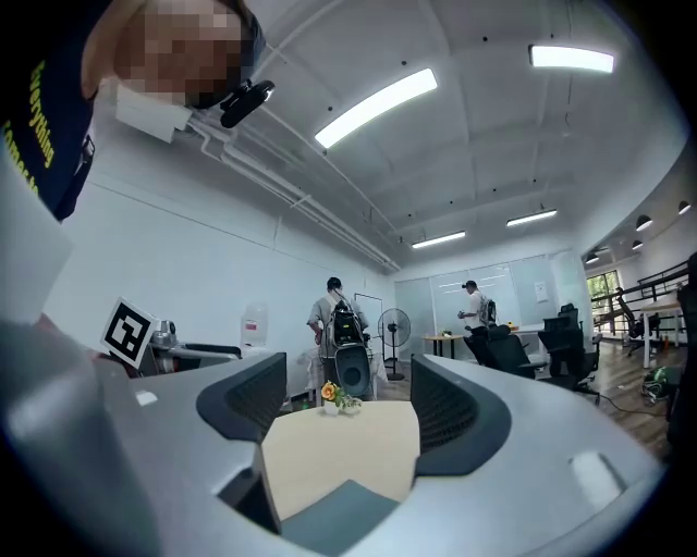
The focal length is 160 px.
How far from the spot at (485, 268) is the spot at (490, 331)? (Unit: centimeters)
294.6cm
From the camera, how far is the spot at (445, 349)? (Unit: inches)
136.7in
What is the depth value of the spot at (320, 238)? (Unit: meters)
3.007m
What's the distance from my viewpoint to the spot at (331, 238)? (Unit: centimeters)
326.5cm
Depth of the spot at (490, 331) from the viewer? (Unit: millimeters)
1384mm
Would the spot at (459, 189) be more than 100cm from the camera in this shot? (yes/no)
Yes
